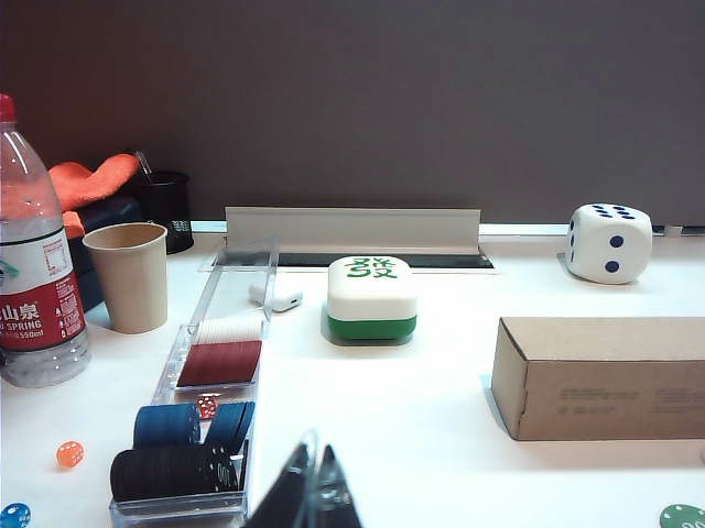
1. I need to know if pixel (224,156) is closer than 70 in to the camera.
yes
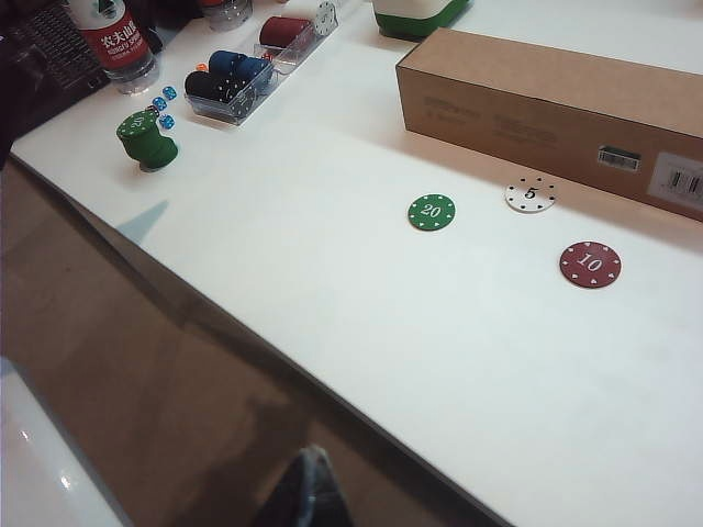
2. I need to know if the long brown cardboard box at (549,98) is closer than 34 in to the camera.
yes
